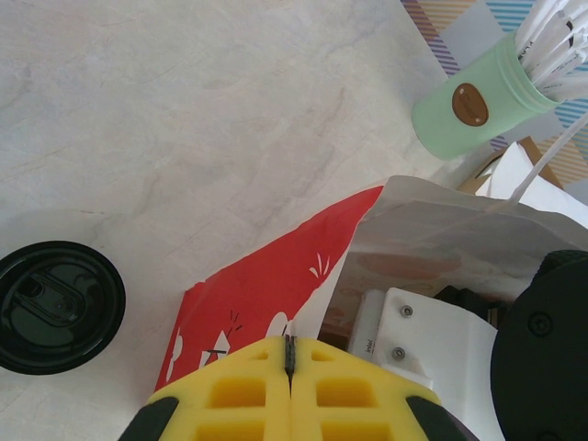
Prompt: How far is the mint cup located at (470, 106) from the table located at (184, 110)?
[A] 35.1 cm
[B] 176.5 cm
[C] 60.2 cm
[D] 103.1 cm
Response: A

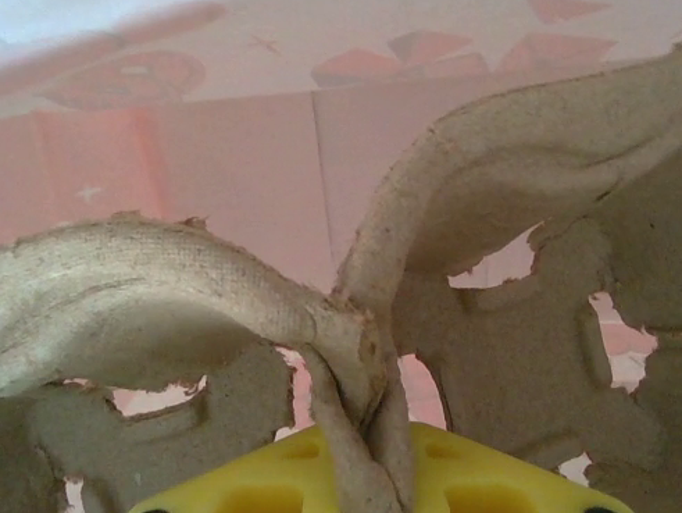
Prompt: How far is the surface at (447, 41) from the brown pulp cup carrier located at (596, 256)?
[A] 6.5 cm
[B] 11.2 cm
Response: B

